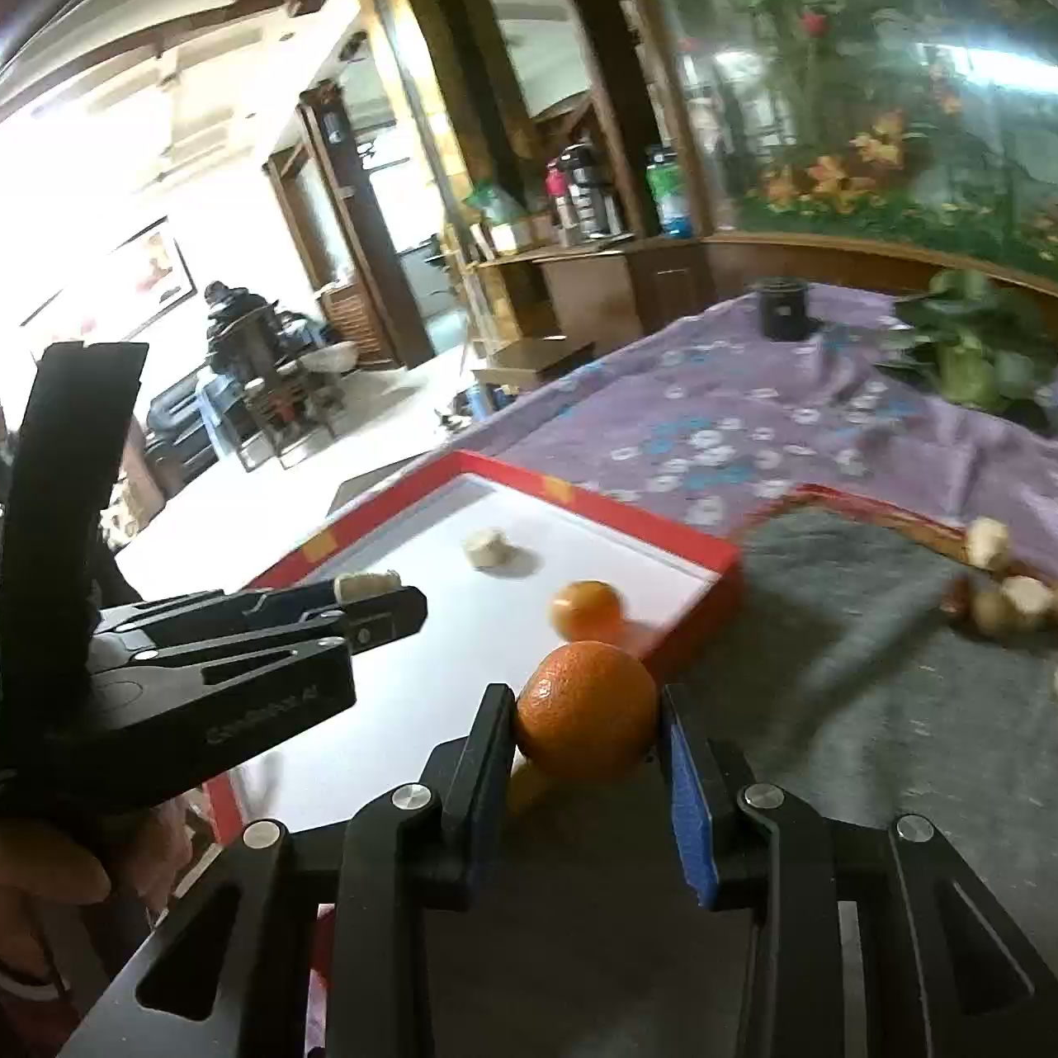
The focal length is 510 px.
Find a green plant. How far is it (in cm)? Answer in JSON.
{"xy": [977, 341], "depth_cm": 27.4}
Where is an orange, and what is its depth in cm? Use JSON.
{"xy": [588, 709], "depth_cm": 10.4}
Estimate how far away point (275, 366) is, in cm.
249.9
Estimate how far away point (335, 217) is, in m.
2.721
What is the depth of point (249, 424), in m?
2.873
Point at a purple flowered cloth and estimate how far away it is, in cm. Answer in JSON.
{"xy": [706, 418], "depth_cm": 38.9}
